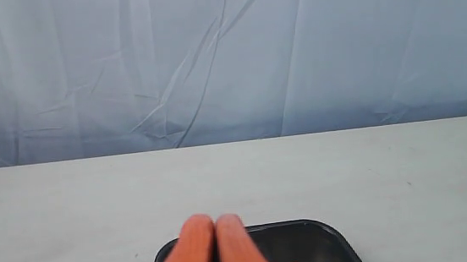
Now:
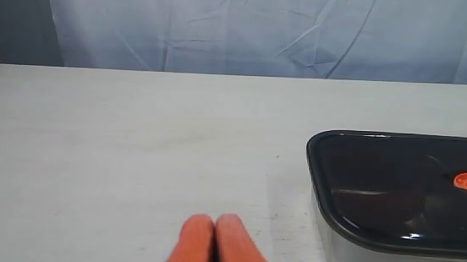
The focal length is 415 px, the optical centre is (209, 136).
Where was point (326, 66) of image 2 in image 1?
[177, 135]
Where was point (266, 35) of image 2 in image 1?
[118, 117]
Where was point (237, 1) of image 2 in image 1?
[83, 91]
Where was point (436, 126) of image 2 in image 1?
[266, 190]
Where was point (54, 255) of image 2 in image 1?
out of view
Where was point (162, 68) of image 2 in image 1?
[16, 158]
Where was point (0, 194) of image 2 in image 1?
out of view
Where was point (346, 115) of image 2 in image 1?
[195, 191]
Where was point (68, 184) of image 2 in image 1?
out of view
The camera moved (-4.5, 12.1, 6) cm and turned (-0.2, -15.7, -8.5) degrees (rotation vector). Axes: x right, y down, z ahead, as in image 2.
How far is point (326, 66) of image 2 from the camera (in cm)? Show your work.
Match in image 1: (177, 135)
Lens distortion: small
Corrected for the turn = (177, 135) rotated by (0.2, 15.7, 8.5) degrees = (292, 137)
Parallax in y = 137 - 66 = 71 px
Pixels from centre = 137 - 136 = 1 px
Depth = (focal length * move down - pixels from centre * move ahead) / parallax = (415 * 12.1 - 1 * 6) / 71 = (5021.5 - 6) / 71 = 5015.5 / 71 = 70.6 cm
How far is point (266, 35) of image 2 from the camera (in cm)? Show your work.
Match in image 1: (118, 117)
Lens distortion: small
Corrected for the turn = (118, 117) rotated by (0.2, 15.7, 8.5) degrees = (237, 111)
Parallax in y = 111 - 35 = 76 px
Pixels from centre = 111 - 136 = -25 px
Depth = (focal length * move down - pixels from centre * move ahead) / parallax = (415 * 12.1 - (-25) * 6) / 76 = (5021.5 - (-150)) / 76 = 5171.5 / 76 = 68.0 cm
